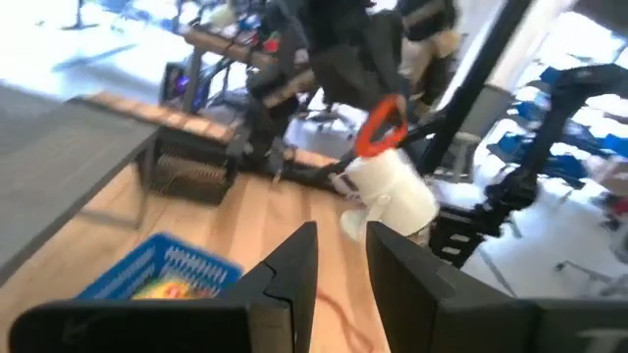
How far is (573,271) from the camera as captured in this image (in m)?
2.679

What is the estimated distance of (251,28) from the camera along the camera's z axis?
2.090 meters

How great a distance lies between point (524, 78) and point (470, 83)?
433.3 cm

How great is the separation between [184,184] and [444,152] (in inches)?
20.28

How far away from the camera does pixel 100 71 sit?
277.4 centimetres

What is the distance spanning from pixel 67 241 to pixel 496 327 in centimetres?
47.2

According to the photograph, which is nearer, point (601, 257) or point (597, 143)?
point (601, 257)

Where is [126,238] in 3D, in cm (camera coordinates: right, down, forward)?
(-25.0, 7.8, 41.5)

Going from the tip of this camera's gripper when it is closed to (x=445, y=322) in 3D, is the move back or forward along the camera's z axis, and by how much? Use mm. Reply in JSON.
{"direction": "back", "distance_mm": 54}

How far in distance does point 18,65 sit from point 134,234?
2.899 meters

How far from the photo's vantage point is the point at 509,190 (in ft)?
2.392

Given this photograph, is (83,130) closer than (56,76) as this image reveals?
Yes

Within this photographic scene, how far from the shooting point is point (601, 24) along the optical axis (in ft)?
12.319

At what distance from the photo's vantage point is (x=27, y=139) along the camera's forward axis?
277 millimetres

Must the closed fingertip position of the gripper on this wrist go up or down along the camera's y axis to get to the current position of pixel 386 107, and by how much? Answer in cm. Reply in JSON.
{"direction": "up", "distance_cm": 7.3}

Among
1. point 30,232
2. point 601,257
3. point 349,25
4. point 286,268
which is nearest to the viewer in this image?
point 286,268

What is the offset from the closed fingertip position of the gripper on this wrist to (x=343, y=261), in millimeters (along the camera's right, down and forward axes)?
(36, 117, 418)

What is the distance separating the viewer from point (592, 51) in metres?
3.833

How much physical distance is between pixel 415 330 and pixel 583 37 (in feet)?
17.070

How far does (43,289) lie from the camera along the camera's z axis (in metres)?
0.324

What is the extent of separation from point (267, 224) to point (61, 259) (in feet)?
0.910

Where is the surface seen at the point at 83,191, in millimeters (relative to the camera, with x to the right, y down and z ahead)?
(-184, 10, 249)

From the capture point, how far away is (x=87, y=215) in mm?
425

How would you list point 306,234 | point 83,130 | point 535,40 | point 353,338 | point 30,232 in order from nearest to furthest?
point 306,234 → point 30,232 → point 83,130 → point 353,338 → point 535,40

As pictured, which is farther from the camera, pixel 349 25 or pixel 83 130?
pixel 83 130

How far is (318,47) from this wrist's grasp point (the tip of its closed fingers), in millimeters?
194

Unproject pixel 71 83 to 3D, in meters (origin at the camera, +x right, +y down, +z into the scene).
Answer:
(-1.848, -0.722, 2.371)
